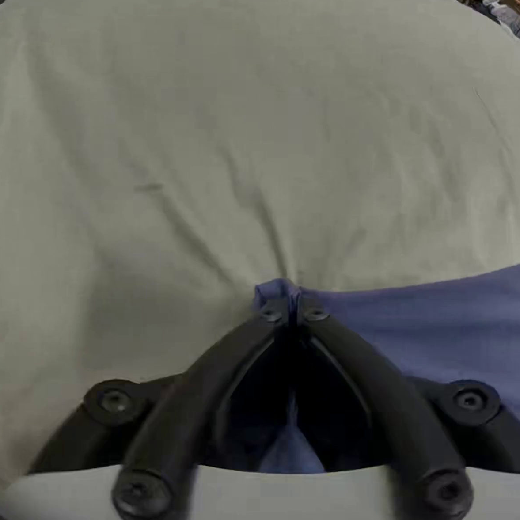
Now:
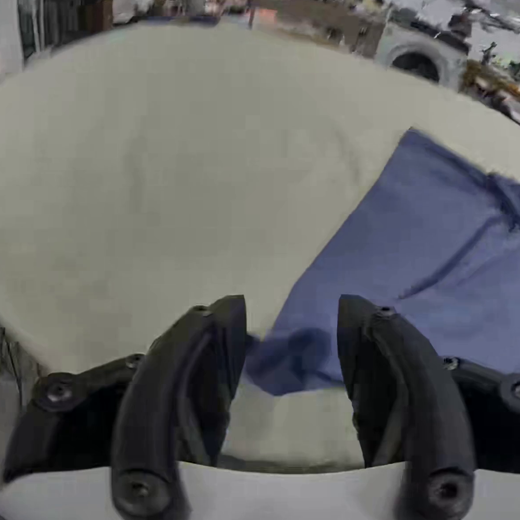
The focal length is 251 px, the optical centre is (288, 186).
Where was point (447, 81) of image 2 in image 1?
out of view
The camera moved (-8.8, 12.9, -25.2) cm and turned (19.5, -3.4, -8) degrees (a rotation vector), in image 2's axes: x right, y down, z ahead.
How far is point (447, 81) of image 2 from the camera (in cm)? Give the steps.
Same point in image 1: out of view, so can't triangulate
Depth by eye ≈ 136.8 cm
